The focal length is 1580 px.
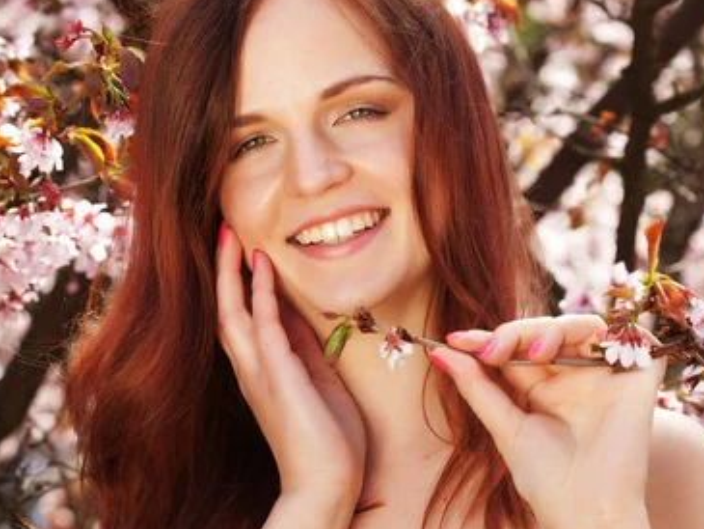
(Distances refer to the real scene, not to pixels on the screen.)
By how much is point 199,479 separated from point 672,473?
0.71 metres

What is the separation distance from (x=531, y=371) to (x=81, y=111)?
136cm

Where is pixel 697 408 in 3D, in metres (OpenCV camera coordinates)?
(0.58, 0.24, 2.63)

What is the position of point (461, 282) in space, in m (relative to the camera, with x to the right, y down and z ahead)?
(0.15, 0.02, 2.10)

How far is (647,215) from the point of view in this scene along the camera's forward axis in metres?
4.07

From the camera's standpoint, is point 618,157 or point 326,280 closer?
point 326,280

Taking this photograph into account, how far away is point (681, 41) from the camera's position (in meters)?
3.34

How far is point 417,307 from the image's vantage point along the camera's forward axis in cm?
214

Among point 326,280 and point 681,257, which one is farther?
point 681,257

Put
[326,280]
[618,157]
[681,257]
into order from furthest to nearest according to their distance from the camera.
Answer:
[681,257] → [618,157] → [326,280]

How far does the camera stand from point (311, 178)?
6.47 ft

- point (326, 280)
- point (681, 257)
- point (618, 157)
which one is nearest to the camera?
point (326, 280)

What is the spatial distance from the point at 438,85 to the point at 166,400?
604mm

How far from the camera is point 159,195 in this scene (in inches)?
86.3

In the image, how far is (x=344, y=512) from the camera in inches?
81.8

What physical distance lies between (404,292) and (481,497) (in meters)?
0.29

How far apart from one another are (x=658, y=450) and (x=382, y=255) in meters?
0.43

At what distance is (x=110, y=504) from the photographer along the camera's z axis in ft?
7.75

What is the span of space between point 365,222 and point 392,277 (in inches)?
3.0

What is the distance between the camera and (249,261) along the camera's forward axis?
2.18 m

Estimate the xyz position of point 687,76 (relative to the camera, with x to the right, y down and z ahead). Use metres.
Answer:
(0.88, -0.49, 4.13)

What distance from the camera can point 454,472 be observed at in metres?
2.11

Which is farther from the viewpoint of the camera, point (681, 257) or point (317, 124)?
point (681, 257)
